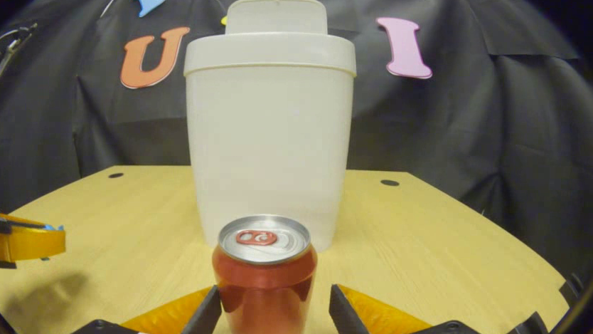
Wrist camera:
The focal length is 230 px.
Looking at this photo, what's the depth of the surface at (436, 227)? Tell me briefly. -> About 360 mm.
Tell me how far it is between the surface at (390, 119) and the garbage bin located at (269, 142). Tell me briefly. -> Looks like 597 mm.
What's the z-distance of the garbage bin located at (269, 142) from the camera? Answer in a sentence. -> I'd estimate 247 mm.
